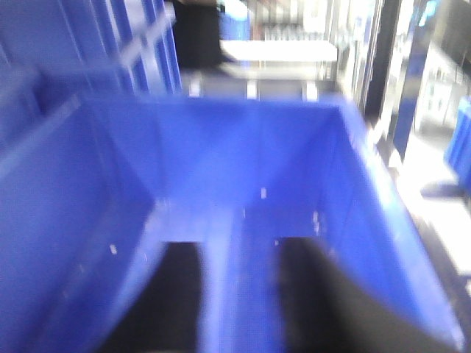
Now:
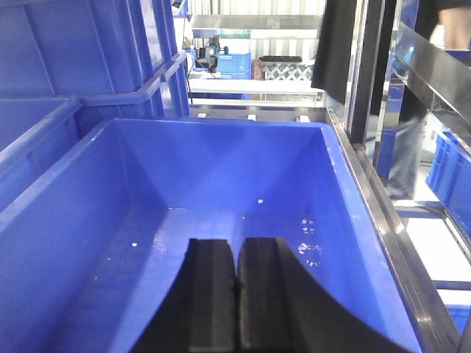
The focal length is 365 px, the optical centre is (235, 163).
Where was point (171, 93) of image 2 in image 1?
[156, 62]
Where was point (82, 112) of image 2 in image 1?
[43, 86]
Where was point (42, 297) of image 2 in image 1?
out of view
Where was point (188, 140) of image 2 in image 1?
[176, 123]
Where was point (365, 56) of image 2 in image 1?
[384, 15]
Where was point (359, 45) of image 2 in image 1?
[379, 2]
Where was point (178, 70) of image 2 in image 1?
[165, 35]
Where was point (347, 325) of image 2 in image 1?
on the gripper
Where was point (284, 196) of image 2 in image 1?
[292, 188]
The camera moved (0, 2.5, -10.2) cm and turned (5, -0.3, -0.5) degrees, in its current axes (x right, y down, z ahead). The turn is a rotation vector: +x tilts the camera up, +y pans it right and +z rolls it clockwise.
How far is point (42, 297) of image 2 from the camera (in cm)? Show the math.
Same point in image 1: out of view, so can't triangulate
Estimated depth: about 39.3 cm
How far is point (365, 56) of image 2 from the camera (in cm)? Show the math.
Same point in image 1: (384, 15)
Lens distortion: small
With the camera's turn undone = (384, 15) rotated by (-5, 0.3, 0.5) degrees = (383, 52)
Shift in x = 383 - 365 = 18 px
Pixels from centre = 383 - 235 = 148 px
Depth = (focal length * move right - pixels from centre * move ahead) / shift = (365 * 0 - 148 * (-10.2)) / 18 = (0 - (-1509.6)) / 18 = 1509.6 / 18 = 83.9 cm
